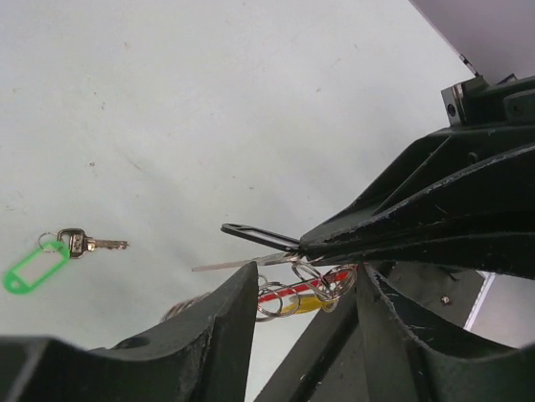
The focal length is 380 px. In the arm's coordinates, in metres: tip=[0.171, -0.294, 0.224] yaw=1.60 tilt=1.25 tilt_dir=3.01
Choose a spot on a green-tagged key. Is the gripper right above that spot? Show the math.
Green-tagged key: at (50, 258)
Going straight down, the gripper lands at: (208, 319)
Offset right in the image ≈ -0.129 m
Offset up in the image ≈ 0.043 m
Image right, in the arm's axes = (cos(yaw), sin(yaw)) = (cos(1.60), sin(1.60)) = (-0.029, 1.000)
Image up, in the arm's axes = (-sin(yaw), cos(yaw)) = (-1.000, -0.029)
Move = offset right · image right + offset up · image up = -0.129 · (-0.029, 1.000) + 0.043 · (-1.000, -0.029) = (-0.039, -0.130) m
Target = tip + move = (0.171, -0.294) + (-0.039, -0.130) = (0.132, -0.424) m
Length of the move = √((-0.039)² + (-0.130)²) = 0.136 m
Lined up (within 0.02 m)? 0.136 ≥ 0.02, so no
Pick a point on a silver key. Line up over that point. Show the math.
Silver key: at (80, 244)
Going straight down, the gripper lands at: (208, 319)
Offset right in the image ≈ -0.109 m
Offset up in the image ≈ 0.056 m
Image right, in the arm's axes = (cos(yaw), sin(yaw)) = (cos(1.60), sin(1.60)) = (-0.029, 1.000)
Image up, in the arm's axes = (-sin(yaw), cos(yaw)) = (-1.000, -0.029)
Move = offset right · image right + offset up · image up = -0.109 · (-0.029, 1.000) + 0.056 · (-1.000, -0.029) = (-0.053, -0.111) m
Target = tip + move = (0.171, -0.294) + (-0.053, -0.111) = (0.118, -0.405) m
Length of the move = √((-0.053)² + (-0.111)²) = 0.123 m
Lined up to begin with (within 0.02 m)? 0.123 ≥ 0.02, so no
